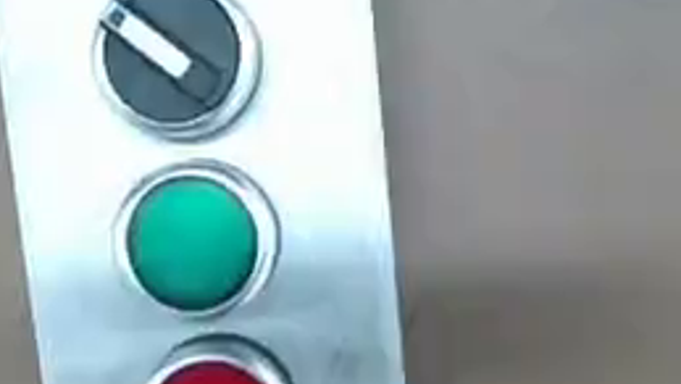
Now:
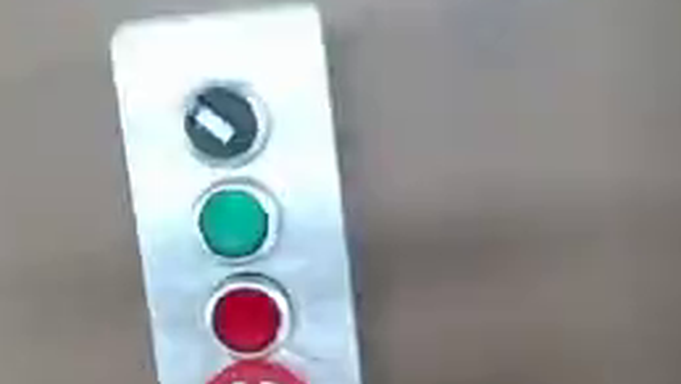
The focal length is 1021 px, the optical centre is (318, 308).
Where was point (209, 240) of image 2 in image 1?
[147, 276]
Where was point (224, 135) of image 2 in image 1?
[178, 76]
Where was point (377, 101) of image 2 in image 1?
[444, 69]
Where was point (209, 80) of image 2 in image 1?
out of view
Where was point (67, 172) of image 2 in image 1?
out of view
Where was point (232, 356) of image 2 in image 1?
out of view
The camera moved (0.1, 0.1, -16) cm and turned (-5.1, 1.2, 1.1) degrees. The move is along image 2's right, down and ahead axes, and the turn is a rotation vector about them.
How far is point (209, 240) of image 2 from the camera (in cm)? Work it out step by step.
Match in image 1: (147, 276)
Lens distortion: small
Corrected for the turn = (147, 276) rotated by (5.1, -1.2, -1.1) degrees = (122, 188)
Parallax in x = 122 - 209 = -87 px
Pixels from centre = 122 - 318 = -196 px
Depth = (focal length * move right - pixels from centre * move ahead) / parallax = (1021 * 0.1 - (-196) * (-16)) / (-87) = (102.1 - 3136) / (-87) = -3033.9 / (-87) = 34.9 cm
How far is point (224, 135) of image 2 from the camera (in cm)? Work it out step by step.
Match in image 1: (178, 76)
Lens distortion: small
Corrected for the turn = (178, 76) rotated by (5.1, -1.2, -1.1) degrees = (147, -20)
Parallax in y = -20 - 135 = -155 px
Pixels from centre = -20 - 308 = -328 px
Depth = (focal length * move down - pixels from centre * move ahead) / parallax = (1021 * 0.1 - (-328) * (-16)) / (-155) = (102.1 - 5248) / (-155) = -5145.9 / (-155) = 33.2 cm
